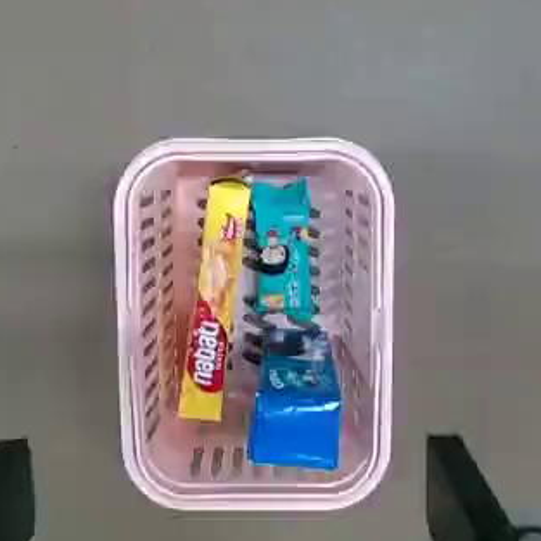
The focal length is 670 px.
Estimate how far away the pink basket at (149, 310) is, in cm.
50.0
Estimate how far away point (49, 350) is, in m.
0.64
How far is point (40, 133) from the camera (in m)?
0.62
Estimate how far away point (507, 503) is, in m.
0.66
